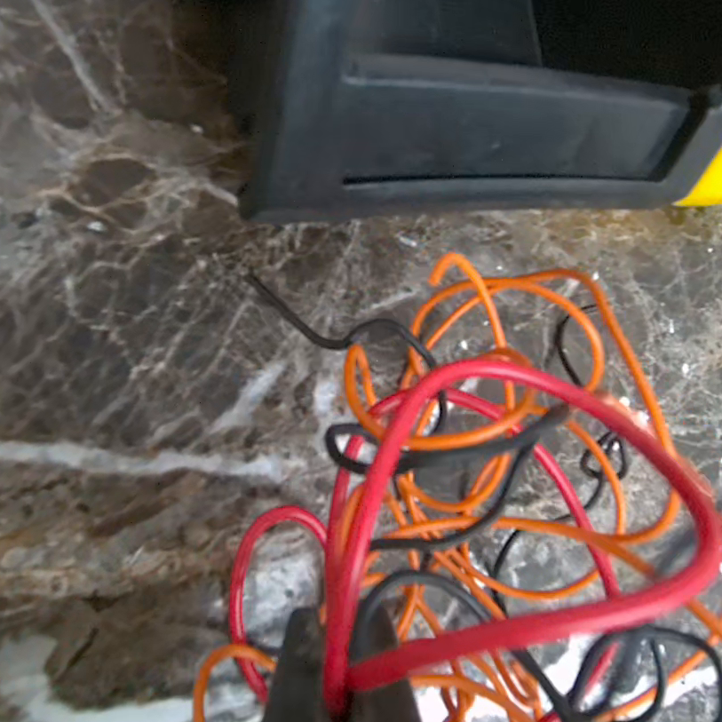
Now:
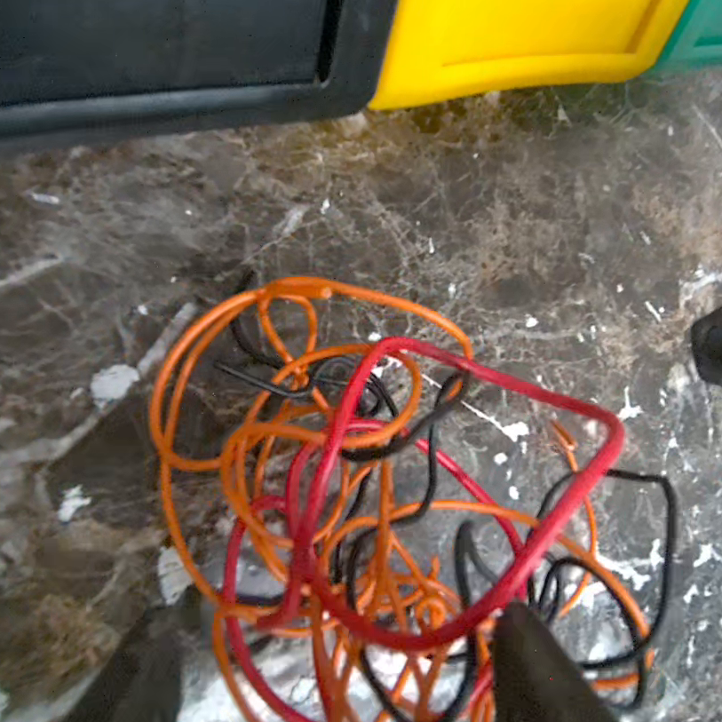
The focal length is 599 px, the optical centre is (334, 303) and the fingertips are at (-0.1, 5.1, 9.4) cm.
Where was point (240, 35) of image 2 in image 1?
[617, 139]
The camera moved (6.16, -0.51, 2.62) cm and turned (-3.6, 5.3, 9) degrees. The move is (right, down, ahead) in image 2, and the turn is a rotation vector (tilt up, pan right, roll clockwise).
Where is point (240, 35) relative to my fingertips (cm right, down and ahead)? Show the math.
Match in image 1: (617, 139)
Lens distortion: small
Without the rotation = (617, 139) rotated by (3.6, -5.3, -9) degrees = (526, 67)
Disparity in x = 526 - 240 = 286 px
Pixels from centre = 526 - 334 = 192 px
Depth = (focal length * move right - pixels from centre * move ahead) / disparity = (599 * 6.16 - 192 * 2.62) / 286 = (3689.84 - 503.04) / 286 = 3186.8 / 286 = 11.1 cm
Right of the camera ~ -1.8 cm
Down from the camera ~ -4.7 cm
Offset = (right, down, depth) - fingertips = (-1.8, -4.7, 11.1) - (-0.1, 5.1, 9.4) = (-1.7, -9.8, 1.7) cm
Is that point where the fingertips would close? no
